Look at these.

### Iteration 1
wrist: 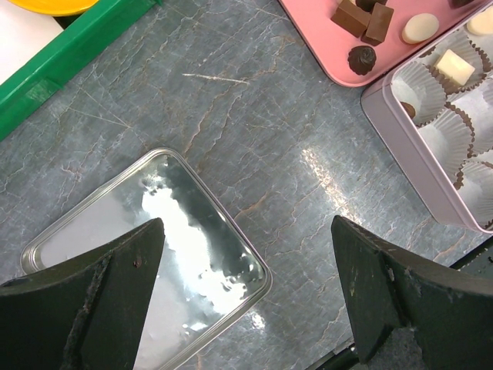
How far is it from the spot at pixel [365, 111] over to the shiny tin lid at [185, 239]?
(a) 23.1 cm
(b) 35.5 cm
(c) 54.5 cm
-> a
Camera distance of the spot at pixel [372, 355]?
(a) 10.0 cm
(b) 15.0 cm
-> a
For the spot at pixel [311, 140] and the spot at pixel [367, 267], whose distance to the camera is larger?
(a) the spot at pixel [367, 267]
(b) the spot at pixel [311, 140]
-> b

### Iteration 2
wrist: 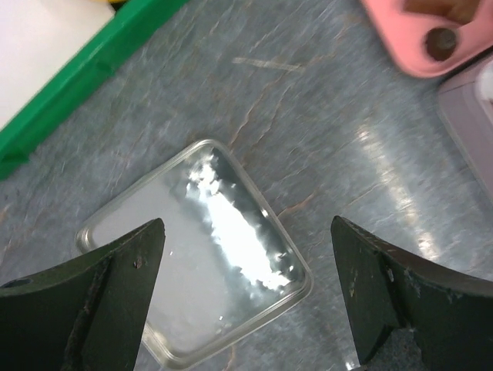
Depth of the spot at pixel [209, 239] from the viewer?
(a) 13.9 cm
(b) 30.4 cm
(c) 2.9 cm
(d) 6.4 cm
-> b
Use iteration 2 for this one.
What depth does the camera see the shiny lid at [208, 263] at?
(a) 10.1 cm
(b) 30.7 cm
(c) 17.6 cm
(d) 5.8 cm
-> b
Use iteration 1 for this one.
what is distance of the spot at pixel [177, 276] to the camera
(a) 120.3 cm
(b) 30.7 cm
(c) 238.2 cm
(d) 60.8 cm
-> b
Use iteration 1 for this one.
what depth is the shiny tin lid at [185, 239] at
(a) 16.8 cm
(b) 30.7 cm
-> b
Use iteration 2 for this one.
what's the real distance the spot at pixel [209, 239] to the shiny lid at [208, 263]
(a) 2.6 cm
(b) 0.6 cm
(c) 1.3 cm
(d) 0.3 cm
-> a
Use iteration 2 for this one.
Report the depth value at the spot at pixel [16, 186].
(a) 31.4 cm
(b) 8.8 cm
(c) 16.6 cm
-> a
